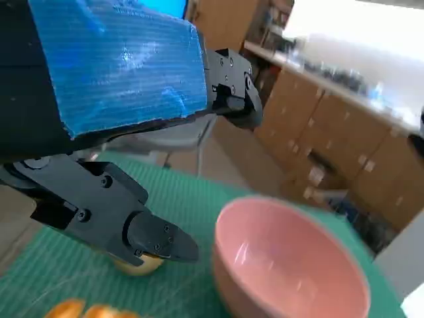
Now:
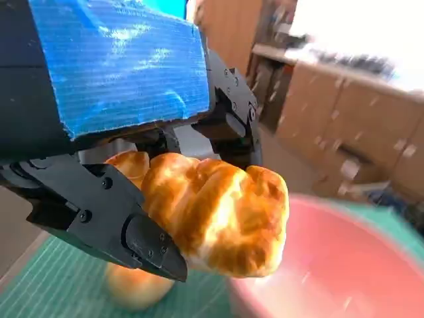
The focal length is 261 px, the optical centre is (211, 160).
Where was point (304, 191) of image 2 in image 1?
[272, 190]
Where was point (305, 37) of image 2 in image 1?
[295, 41]
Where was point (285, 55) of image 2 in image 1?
[274, 57]
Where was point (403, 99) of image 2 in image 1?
[371, 119]
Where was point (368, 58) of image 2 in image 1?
[348, 75]
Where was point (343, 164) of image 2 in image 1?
[311, 170]
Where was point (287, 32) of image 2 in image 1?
[279, 33]
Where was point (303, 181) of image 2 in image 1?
[273, 180]
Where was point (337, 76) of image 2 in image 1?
[318, 87]
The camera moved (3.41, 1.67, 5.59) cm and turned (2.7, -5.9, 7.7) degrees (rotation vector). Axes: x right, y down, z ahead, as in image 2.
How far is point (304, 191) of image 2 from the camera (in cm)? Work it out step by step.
Same point in image 1: (272, 190)
Lens distortion: small
With the camera's turn undone = (272, 190) rotated by (-2.7, 5.9, -7.7) degrees = (306, 193)
Disparity in x = 306 - 304 = 2 px, too small to triangulate
Estimated depth ≈ 191.8 cm
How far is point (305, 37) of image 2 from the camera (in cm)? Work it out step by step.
Same point in image 1: (295, 41)
Lens distortion: small
With the camera's turn undone = (295, 41) rotated by (-2.7, 5.9, -7.7) degrees = (307, 40)
Disparity in y = 40 - 37 = 3 px, too small to triangulate
Estimated depth ≈ 276.0 cm
